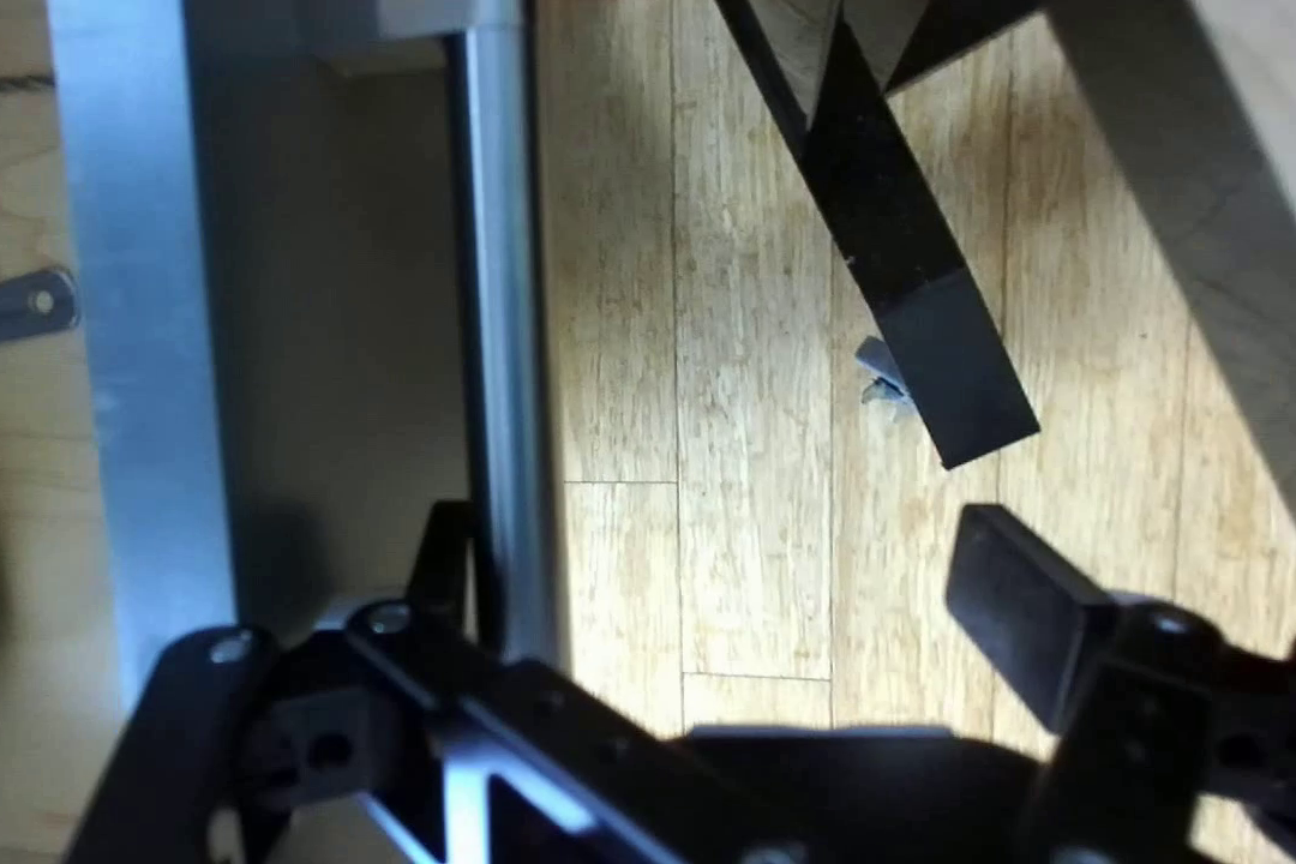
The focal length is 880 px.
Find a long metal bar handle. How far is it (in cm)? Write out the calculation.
Pixel: (521, 580)
Opposite edges: (464, 348), (546, 344)
Span in the image = √((546 − 464)² + (348 − 344)²) = 82 px
Actual span ≈ 1.3 cm
Depth = focal length × actual span ÷ span in the image = 880 × 1.3 ÷ 82 = 14.0 cm
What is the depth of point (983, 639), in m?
0.150
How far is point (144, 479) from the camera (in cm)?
13.1
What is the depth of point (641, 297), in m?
0.842
